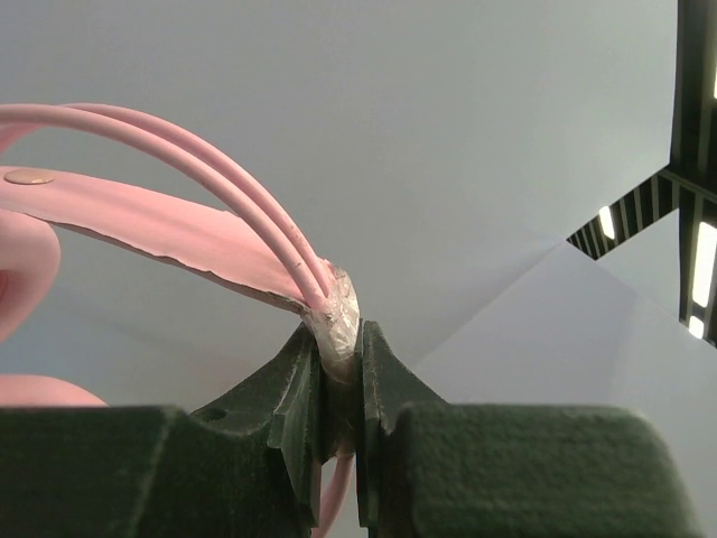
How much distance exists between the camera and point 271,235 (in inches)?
4.42

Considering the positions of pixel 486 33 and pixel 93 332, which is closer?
pixel 486 33

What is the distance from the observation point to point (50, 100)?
458 mm

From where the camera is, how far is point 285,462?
0.066 meters

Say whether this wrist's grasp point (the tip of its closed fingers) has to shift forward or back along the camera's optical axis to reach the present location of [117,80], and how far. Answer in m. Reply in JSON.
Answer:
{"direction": "forward", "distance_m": 0.319}

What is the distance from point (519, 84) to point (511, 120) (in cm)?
5.7

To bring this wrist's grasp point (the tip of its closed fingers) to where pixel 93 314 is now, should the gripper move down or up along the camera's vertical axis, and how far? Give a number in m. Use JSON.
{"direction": "down", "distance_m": 0.039}

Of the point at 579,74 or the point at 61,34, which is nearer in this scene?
the point at 61,34

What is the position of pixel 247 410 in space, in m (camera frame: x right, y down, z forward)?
(-0.019, 0.023, 0.073)

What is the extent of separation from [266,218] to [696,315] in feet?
12.116

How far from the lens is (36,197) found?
0.114m

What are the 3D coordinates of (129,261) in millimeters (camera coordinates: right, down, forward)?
(-322, -18, 604)

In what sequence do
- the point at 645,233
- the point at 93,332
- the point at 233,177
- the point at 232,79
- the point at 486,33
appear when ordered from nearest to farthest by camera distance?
1. the point at 233,177
2. the point at 232,79
3. the point at 486,33
4. the point at 93,332
5. the point at 645,233

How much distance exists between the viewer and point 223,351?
0.780m

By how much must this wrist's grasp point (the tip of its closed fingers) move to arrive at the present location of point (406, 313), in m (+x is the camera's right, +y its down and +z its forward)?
(0.098, 0.062, 0.771)

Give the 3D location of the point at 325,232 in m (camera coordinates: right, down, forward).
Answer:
(-0.058, -0.066, 0.698)

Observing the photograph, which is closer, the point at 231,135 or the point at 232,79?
the point at 232,79

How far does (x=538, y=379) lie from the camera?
90.7 cm

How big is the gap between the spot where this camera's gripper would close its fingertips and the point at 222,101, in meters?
0.460

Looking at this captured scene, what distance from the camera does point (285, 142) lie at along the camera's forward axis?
0.579 metres

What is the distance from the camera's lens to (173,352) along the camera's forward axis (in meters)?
0.735

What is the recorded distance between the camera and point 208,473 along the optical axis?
4.4 cm

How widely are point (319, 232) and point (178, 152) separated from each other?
1.910 feet

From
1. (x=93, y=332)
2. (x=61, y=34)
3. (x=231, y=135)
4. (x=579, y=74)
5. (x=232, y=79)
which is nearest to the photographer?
(x=61, y=34)

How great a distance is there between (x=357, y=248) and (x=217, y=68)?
35.2 centimetres

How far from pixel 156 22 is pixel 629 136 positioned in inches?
32.85

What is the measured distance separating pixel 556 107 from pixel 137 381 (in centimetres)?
84.3
